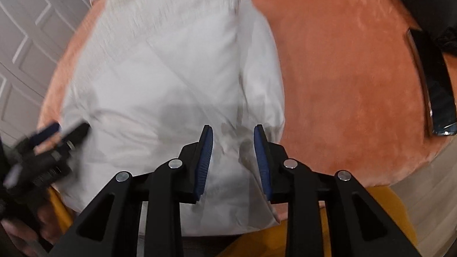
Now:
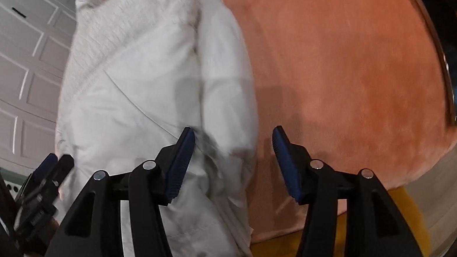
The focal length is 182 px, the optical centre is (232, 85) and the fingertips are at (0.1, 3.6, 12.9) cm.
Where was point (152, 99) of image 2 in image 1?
[195, 72]
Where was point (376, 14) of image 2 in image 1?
[374, 44]
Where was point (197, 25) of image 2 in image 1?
[238, 20]
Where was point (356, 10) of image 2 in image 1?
[359, 39]
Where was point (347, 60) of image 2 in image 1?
[349, 74]
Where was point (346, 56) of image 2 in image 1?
[348, 72]
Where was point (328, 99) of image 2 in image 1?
[332, 102]
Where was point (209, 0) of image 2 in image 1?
[247, 6]
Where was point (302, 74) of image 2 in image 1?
[313, 81]
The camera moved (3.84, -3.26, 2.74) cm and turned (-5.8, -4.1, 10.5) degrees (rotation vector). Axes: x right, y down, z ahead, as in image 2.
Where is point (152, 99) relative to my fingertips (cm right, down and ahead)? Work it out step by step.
In image 1: (195, 72)
Lens distortion: too large to triangulate
Estimated depth ≈ 11.1 cm
Right of the camera ≈ -5.2 cm
Down from the camera ≈ 1.0 cm
From the fingertips = (right, down, depth) - fingertips = (-5.2, 1.0, 11.1) - (0.1, 3.6, 12.9) = (-5.3, -2.6, -1.8) cm
Is that point where the fingertips would close? no
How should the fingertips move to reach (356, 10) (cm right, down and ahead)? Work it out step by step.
In image 1: (359, 39)
Lens distortion: too large to triangulate
Estimated depth ≈ 15.0 cm
Right of the camera ≈ 13.3 cm
Down from the camera ≈ -8.0 cm
From the fingertips = (right, down, depth) - fingertips = (13.3, -8.0, 15.0) - (0.1, 3.6, 12.9) = (13.2, -11.6, 2.1) cm
Is that point where the fingertips would close? no
